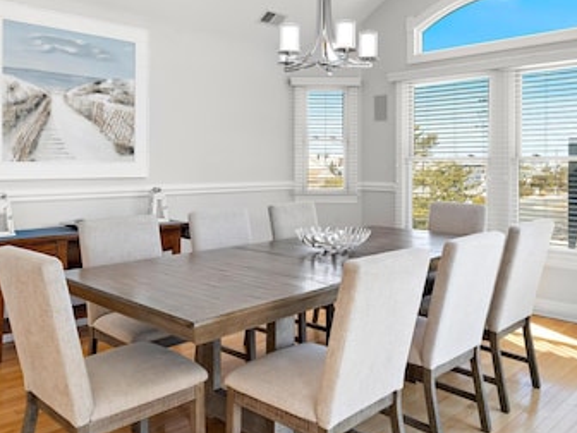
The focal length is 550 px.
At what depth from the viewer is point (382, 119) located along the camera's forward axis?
577cm

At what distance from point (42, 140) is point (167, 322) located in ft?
8.82

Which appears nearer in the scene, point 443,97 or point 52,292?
point 52,292

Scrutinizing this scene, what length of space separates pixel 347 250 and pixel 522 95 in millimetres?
2698

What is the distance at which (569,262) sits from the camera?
454cm

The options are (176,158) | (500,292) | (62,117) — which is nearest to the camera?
(500,292)

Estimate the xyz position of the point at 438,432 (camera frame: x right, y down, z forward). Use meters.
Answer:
(0.64, 0.90, 2.42)

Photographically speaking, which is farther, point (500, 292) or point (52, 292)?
point (500, 292)

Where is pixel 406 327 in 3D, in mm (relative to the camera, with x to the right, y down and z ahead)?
(449, 414, 2141)

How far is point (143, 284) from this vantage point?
96.3 inches

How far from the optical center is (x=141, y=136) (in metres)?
4.68

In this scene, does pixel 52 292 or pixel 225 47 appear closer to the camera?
pixel 52 292

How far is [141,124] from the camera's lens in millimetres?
4658

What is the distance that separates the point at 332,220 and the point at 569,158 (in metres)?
2.42

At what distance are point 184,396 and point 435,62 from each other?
4143 mm

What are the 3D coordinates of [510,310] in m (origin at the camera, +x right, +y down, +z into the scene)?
(1.20, 0.49, 3.00)

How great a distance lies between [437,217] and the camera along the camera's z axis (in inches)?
166

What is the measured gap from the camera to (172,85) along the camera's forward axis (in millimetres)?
4864

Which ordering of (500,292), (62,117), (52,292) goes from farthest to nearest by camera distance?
(62,117), (500,292), (52,292)

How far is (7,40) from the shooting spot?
3.84 metres

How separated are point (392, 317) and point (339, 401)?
344 mm

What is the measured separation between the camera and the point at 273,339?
2.85 m

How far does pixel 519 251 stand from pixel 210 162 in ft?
10.4
